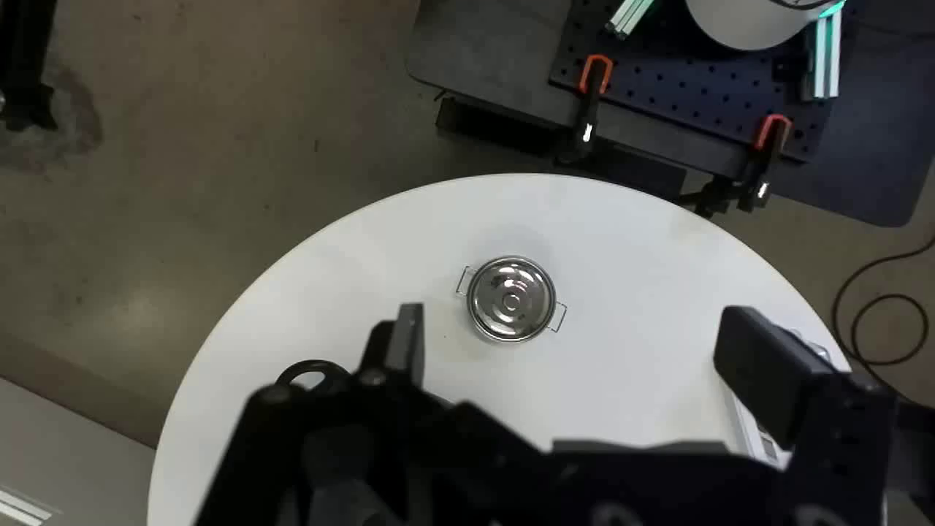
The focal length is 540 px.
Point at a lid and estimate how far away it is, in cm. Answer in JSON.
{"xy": [511, 289], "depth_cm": 60.1}
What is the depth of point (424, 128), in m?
1.40
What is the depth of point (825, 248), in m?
1.40
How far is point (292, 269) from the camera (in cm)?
63.8
